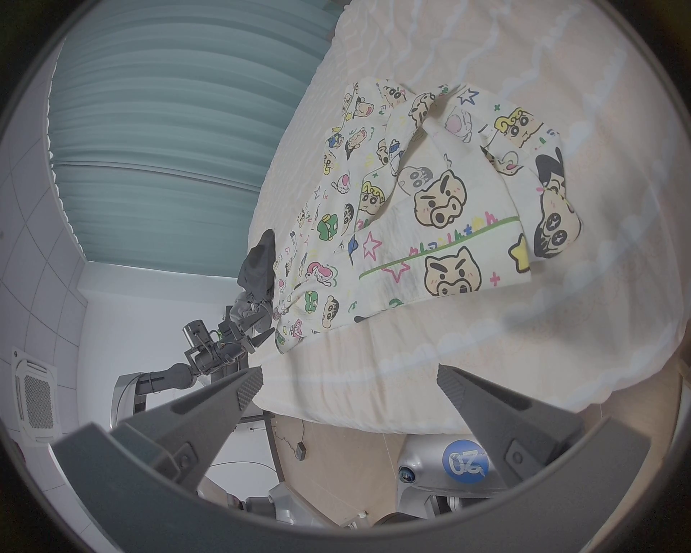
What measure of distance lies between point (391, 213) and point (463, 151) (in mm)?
91

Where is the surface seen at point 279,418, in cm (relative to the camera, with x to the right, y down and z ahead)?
(-77.0, 167.9, 180.9)

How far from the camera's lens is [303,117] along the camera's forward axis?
2.134ft

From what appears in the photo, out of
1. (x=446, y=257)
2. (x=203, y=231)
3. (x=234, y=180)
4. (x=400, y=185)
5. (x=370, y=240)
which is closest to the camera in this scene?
(x=446, y=257)

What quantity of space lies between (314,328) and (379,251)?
19.6 cm

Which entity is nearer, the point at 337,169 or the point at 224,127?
the point at 337,169

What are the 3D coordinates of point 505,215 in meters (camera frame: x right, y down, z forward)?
(0.098, -0.037, 0.089)

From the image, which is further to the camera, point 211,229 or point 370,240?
point 211,229

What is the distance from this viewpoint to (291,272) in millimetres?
472

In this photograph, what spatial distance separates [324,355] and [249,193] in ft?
6.058

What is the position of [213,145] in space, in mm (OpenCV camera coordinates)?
(-1063, -1062, 1113)

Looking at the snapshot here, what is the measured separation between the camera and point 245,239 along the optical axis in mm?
2095

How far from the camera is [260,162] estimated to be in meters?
1.388

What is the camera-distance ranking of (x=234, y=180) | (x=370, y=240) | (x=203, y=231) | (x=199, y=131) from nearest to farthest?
(x=370, y=240) → (x=199, y=131) → (x=234, y=180) → (x=203, y=231)

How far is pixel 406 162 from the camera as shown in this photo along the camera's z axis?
0.643ft

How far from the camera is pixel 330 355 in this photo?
0.290 m

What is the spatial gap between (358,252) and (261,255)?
586mm

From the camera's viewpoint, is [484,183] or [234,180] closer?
[484,183]

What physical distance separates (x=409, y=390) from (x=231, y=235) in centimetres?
237.6

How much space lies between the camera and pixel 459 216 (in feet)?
0.396

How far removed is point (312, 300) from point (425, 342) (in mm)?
211

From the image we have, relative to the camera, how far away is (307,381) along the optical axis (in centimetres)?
35.0

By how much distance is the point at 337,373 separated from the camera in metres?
0.271
